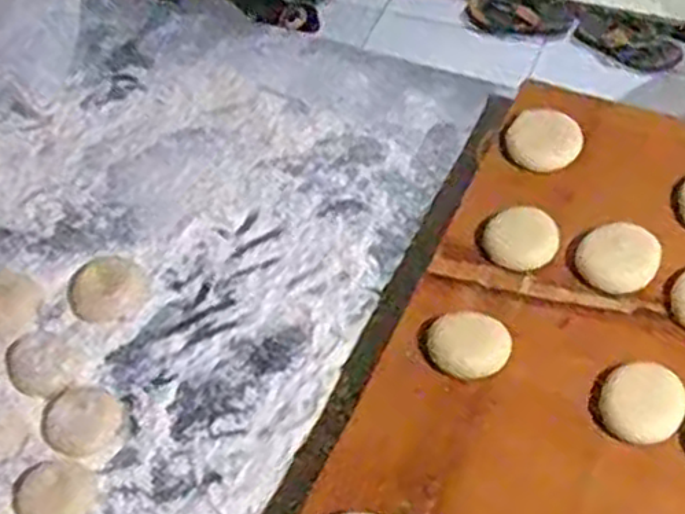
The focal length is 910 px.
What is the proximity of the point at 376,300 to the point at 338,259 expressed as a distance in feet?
0.149

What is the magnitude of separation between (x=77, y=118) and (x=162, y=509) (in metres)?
0.364

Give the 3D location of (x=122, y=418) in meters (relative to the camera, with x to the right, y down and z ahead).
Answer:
(-0.145, 0.107, 0.615)

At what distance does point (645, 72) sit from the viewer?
202.8 centimetres

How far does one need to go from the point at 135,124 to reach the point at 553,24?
154.9 centimetres

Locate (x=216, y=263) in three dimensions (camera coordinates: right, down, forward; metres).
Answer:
(-0.093, 0.005, 0.685)

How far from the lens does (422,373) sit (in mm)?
559

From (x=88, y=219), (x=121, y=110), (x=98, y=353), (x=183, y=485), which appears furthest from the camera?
(x=121, y=110)

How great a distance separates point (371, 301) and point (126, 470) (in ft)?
0.651

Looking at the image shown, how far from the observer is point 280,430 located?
598 millimetres

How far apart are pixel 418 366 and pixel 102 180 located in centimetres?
32.2

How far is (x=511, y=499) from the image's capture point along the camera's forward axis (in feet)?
1.692

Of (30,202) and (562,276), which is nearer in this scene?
(562,276)

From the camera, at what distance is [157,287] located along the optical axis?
675 millimetres

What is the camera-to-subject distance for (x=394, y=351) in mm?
572

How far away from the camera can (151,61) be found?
816 millimetres

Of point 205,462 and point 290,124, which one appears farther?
point 290,124

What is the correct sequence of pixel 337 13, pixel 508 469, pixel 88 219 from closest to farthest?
pixel 508 469, pixel 88 219, pixel 337 13

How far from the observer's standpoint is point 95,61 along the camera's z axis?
2.671 feet

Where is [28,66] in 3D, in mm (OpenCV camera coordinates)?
(-262, -159, 791)

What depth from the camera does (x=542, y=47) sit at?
2103mm

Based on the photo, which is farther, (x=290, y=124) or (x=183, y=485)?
(x=290, y=124)

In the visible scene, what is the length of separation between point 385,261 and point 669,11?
5.324 feet
